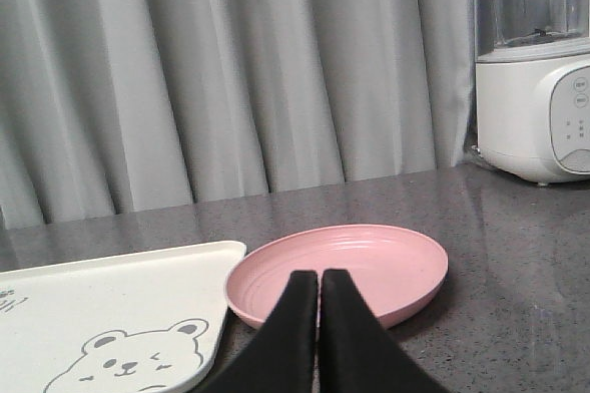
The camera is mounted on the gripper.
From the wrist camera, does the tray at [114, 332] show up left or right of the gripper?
left
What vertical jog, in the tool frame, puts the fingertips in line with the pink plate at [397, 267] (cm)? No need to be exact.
17 centimeters down
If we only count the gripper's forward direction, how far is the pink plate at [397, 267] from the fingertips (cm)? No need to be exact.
30 centimeters
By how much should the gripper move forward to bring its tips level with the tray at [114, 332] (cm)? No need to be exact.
26 centimeters
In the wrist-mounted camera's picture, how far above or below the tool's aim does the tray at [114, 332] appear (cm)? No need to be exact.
20 centimeters down
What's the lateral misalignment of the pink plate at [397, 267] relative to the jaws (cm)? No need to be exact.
8 centimeters right
